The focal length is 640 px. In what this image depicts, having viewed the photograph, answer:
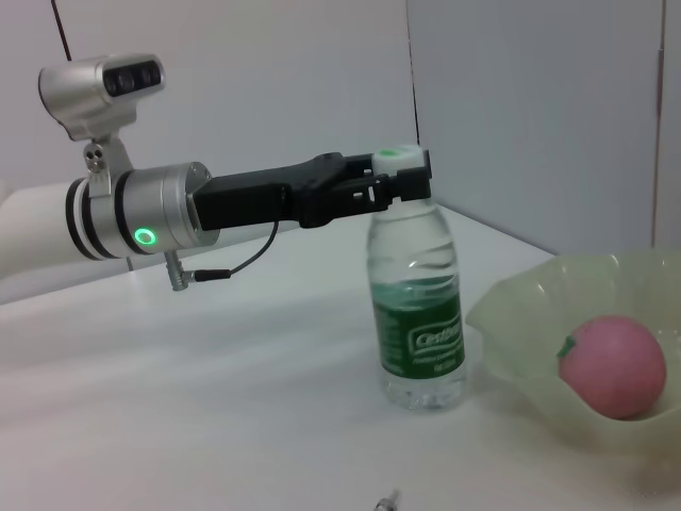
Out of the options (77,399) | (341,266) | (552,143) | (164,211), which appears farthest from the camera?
(341,266)

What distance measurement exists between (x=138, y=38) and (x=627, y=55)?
0.493 meters

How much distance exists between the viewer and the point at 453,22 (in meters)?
0.722

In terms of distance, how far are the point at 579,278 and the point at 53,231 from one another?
38.2 cm

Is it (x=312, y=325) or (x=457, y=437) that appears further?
(x=312, y=325)

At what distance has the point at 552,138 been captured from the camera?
62.0 centimetres

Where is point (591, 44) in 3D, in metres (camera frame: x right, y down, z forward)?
(0.203, -0.177, 0.542)

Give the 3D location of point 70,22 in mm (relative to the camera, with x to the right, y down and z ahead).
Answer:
(-287, -243, 675)

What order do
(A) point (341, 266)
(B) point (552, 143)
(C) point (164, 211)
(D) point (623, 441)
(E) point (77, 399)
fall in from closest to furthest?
(D) point (623, 441), (C) point (164, 211), (E) point (77, 399), (B) point (552, 143), (A) point (341, 266)

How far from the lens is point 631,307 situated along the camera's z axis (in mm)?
495

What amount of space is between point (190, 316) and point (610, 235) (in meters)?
0.402

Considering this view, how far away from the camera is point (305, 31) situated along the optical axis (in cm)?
77.3

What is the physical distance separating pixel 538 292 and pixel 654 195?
12.9 centimetres

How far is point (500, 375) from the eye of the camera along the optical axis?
15.63 inches

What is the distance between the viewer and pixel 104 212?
1.379 ft

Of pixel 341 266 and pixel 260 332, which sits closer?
pixel 260 332

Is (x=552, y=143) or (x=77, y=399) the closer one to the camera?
(x=77, y=399)

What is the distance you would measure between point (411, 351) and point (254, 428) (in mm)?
126

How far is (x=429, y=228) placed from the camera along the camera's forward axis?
0.405 m

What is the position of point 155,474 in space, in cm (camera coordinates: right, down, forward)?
(-12.5, 14.1, 42.3)

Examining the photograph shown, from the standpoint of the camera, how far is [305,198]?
15.52 inches

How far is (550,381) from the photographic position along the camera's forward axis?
357 mm

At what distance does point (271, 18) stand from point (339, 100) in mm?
129
